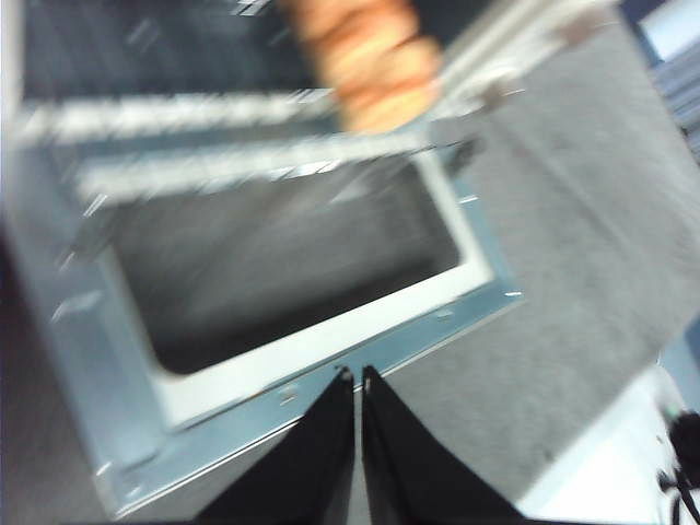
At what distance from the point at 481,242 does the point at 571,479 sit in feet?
0.678

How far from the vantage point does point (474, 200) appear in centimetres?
37.8

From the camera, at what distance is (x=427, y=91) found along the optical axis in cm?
27.0

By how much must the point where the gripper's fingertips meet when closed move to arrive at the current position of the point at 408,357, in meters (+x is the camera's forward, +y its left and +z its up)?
(0.170, -0.029, -0.026)

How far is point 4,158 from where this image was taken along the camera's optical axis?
8.50 inches

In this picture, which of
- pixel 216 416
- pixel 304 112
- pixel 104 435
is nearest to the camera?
pixel 104 435

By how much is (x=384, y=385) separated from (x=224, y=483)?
18.4 cm

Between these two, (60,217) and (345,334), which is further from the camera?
(345,334)

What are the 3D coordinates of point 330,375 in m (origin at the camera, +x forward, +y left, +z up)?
(0.260, 0.014, -0.059)

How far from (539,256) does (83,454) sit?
39.8 cm

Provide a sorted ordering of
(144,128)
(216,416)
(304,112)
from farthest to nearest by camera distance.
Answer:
(304,112), (144,128), (216,416)

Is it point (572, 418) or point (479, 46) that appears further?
point (572, 418)

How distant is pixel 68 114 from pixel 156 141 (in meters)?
0.048

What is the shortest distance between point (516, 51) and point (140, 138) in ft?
0.811

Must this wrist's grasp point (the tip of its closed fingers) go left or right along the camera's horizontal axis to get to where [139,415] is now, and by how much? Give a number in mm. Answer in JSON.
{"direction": "left", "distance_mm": 91}

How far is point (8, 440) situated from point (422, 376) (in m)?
0.238

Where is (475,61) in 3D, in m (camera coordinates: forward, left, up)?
(0.335, -0.079, 0.135)

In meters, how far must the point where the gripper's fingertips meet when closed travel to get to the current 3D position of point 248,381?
0.127

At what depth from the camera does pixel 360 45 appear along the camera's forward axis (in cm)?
25.7

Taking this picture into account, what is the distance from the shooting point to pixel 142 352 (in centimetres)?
21.4

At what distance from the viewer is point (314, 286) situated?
32.1 cm

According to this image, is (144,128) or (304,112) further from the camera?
(304,112)

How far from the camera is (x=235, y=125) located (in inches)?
11.07

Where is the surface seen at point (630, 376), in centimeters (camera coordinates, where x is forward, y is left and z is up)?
(49.6, -27.0, -11.3)

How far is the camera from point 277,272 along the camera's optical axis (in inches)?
12.18

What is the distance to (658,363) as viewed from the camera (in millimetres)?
535

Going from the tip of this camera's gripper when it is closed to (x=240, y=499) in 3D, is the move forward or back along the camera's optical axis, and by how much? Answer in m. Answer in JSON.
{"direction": "back", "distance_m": 0.053}
